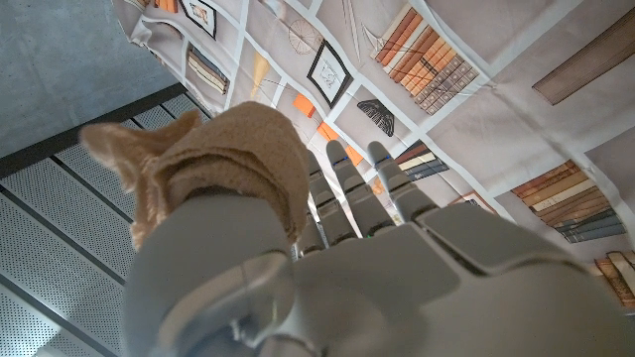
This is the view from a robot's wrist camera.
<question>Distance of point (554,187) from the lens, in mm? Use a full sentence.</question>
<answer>The distance from the camera to point (554,187) is 450 mm.</answer>
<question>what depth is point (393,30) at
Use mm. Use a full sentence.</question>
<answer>Looking through the camera, point (393,30) is about 434 mm away.</answer>
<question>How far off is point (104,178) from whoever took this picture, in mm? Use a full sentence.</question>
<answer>Point (104,178) sits 1148 mm from the camera.</answer>
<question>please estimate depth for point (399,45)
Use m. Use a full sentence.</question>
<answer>Relative to the camera, point (399,45) sits at a depth of 0.445 m.</answer>
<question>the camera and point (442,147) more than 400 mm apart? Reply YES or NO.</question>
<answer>YES</answer>
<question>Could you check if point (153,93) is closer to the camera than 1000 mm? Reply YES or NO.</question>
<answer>NO</answer>
